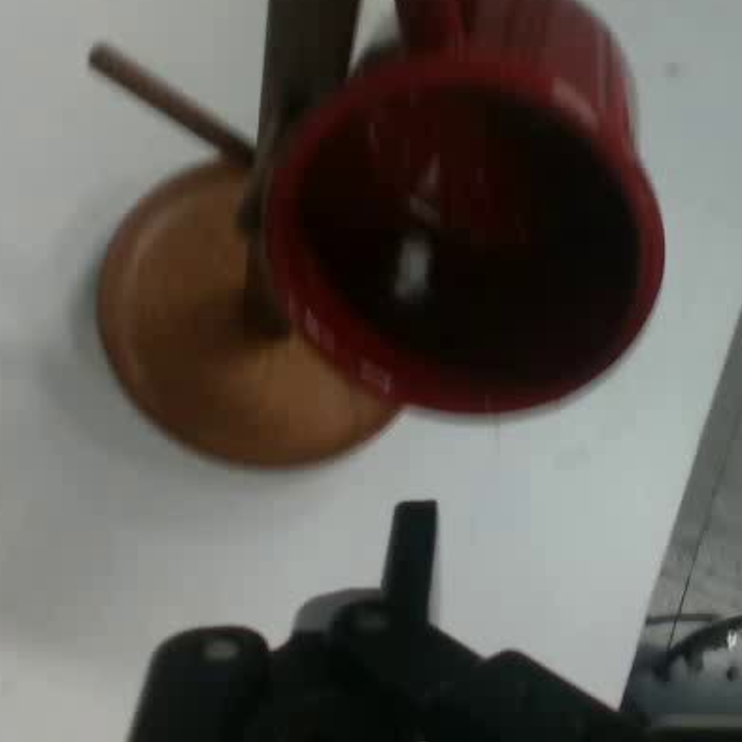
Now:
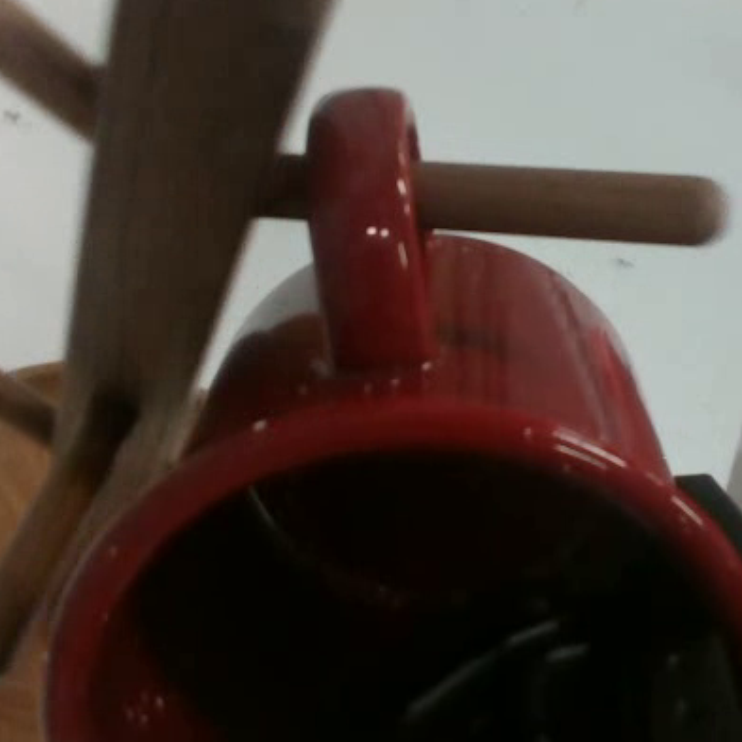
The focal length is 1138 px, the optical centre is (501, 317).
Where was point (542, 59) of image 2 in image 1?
out of view
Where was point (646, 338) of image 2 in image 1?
[693, 129]
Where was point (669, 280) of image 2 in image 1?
[712, 82]
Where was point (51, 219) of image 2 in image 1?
[221, 41]
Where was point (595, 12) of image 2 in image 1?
out of view
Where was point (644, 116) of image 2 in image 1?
out of view
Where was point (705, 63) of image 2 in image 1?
out of view
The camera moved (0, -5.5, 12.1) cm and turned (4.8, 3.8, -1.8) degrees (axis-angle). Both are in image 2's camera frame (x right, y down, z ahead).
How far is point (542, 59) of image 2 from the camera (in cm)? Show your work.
Match in image 1: out of view, so can't triangulate
Depth ~ 54.0 cm
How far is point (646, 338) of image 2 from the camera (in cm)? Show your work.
Match in image 1: (693, 129)
Lens distortion: small
Without the rotation = (693, 129) rotated by (-4.8, -3.8, 1.8) degrees = (619, 232)
Shift in y = 232 - 338 = -106 px
Pixels from centre = 232 - 317 = -85 px
Depth = (focal length * move down - pixels from centre * move ahead) / shift = (1138 * (-5.5) - (-85) * 12.1) / (-106) = (-6259 - (-1028.5)) / (-106) = -5230.5 / (-106) = 49.3 cm
